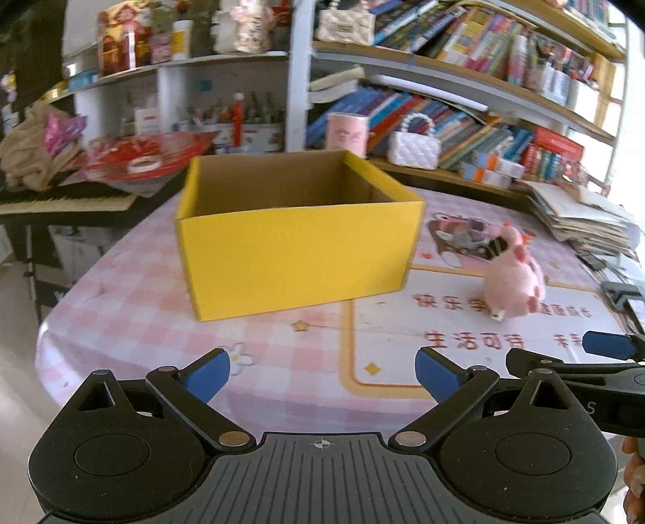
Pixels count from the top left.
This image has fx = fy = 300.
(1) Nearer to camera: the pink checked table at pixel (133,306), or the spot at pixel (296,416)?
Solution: the spot at pixel (296,416)
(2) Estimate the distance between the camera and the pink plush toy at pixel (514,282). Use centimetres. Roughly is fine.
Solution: 30 centimeters
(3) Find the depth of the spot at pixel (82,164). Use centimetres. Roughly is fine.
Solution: 58 centimeters
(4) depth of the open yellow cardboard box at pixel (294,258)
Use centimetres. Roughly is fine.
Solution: 28 centimeters
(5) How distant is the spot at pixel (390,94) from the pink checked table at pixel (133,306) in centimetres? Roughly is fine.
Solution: 72 centimeters
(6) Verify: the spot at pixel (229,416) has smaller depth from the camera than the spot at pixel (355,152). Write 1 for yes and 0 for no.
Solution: 1
